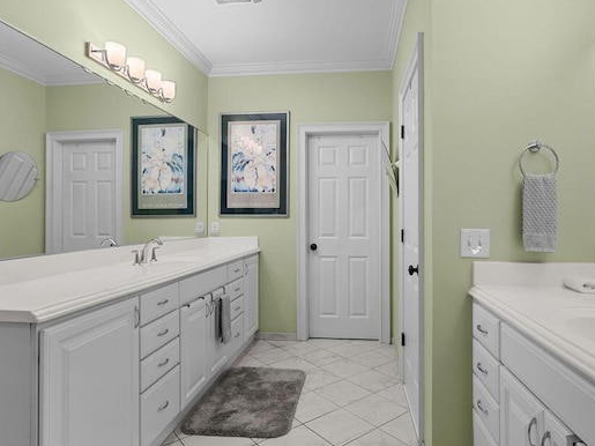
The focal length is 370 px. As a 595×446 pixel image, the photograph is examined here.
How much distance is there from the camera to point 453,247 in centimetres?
153

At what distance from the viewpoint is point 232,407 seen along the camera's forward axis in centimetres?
234

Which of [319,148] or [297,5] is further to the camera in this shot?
[319,148]

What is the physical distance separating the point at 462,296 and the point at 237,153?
2.69m

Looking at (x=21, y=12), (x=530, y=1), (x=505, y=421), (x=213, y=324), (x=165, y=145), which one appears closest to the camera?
(x=505, y=421)

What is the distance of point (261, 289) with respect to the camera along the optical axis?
366cm

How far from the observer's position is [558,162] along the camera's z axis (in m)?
1.45

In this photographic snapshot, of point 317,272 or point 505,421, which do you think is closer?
point 505,421

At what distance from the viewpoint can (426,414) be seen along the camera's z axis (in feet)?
5.58

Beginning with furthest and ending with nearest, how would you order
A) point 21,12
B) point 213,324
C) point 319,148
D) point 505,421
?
point 319,148 > point 213,324 > point 21,12 > point 505,421

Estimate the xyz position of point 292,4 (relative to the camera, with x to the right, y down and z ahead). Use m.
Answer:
(-0.03, -1.52, 2.55)

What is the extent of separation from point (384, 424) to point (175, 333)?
1307 millimetres

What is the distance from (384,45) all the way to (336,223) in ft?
5.43

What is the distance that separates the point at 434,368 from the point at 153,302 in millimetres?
1347

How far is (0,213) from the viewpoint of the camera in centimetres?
166

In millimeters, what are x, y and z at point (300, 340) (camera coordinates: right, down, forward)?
(42, 1144, 3569)

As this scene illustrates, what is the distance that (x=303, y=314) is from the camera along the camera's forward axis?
356 cm

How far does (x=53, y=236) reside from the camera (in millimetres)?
1920

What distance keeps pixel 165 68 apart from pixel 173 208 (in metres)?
1.12

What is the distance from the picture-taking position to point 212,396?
2.49 m

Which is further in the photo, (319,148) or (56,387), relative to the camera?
(319,148)

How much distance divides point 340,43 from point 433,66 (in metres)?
1.80

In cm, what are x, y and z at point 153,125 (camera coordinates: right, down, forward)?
(-109, -74, 286)
